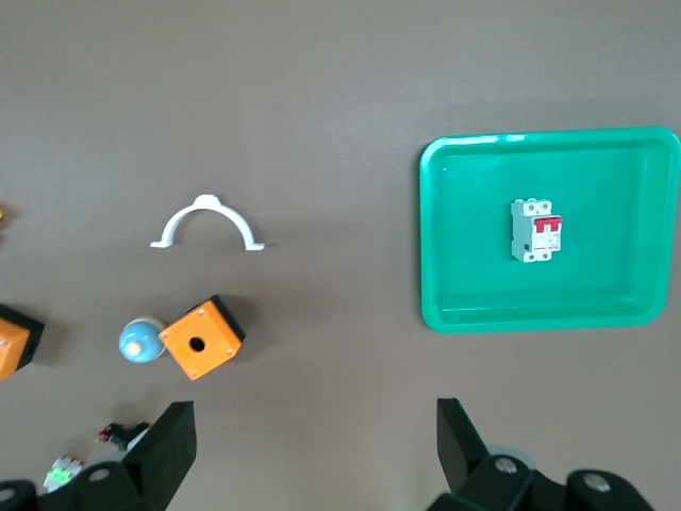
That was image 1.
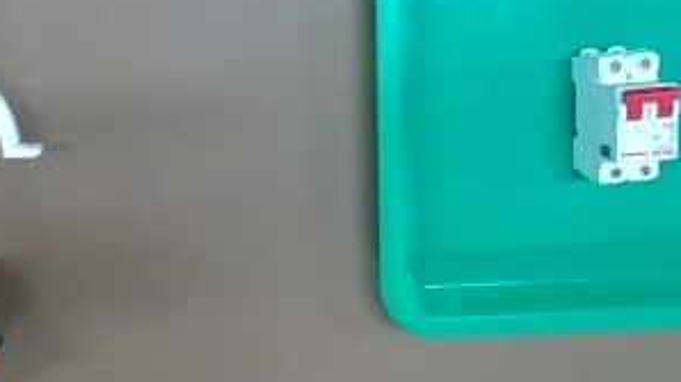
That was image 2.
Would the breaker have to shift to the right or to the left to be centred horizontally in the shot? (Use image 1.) Left
